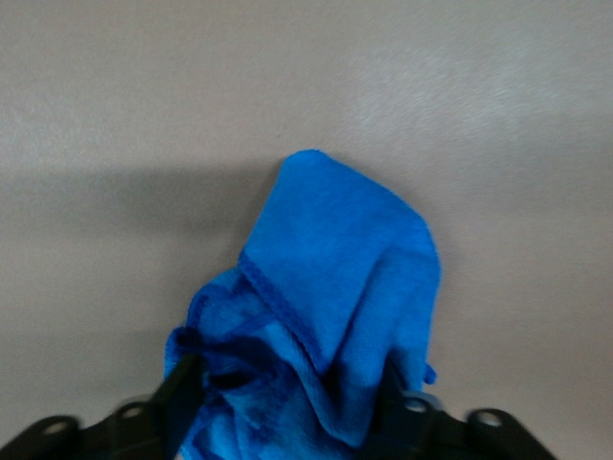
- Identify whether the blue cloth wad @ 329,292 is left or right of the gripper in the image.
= right
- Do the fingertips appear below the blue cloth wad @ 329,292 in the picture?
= yes
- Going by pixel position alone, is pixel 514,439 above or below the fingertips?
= below
